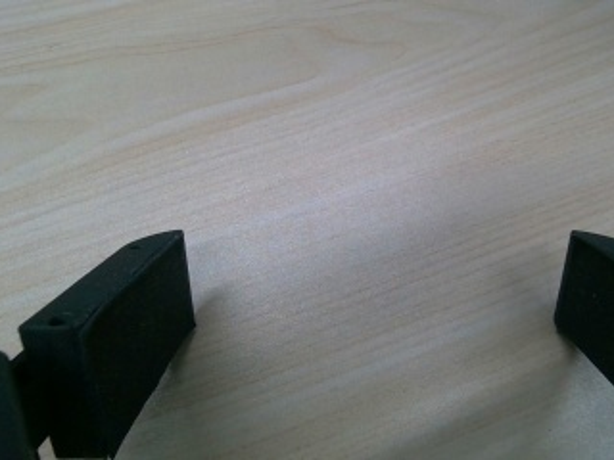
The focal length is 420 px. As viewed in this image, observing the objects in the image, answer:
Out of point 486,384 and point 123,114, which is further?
point 123,114

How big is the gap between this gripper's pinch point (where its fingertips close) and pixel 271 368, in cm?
3.9

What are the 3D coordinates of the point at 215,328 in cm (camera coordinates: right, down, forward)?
(-2.3, 2.6, 11.0)

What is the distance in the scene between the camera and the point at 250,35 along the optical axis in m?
0.17

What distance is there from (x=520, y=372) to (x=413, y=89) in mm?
108

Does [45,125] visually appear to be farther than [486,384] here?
Yes

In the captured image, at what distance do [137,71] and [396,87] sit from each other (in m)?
0.10

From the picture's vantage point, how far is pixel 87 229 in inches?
5.39

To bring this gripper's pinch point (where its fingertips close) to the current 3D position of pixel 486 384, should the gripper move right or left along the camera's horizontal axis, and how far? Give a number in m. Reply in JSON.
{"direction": "right", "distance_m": 0.025}

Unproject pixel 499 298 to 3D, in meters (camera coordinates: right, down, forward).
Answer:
(0.053, 0.019, 0.110)

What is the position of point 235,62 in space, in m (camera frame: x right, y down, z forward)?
(-0.028, -0.067, 0.167)

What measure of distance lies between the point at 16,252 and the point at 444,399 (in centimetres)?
13.1

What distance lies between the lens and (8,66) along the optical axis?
0.17 m

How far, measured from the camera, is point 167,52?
0.17 metres

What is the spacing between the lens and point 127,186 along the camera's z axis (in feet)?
0.47

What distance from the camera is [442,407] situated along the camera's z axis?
0.311 feet

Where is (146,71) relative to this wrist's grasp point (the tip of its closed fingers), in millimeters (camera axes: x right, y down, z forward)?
(-80, -69, 54)

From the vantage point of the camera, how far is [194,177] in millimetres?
143

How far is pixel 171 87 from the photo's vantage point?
0.16 metres

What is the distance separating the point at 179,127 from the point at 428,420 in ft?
0.41

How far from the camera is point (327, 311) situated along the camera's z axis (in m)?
0.11

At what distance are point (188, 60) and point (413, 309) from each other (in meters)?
0.13

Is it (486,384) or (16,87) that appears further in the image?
(16,87)

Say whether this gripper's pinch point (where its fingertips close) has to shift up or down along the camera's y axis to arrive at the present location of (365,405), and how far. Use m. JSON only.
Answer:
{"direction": "down", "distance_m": 0.034}
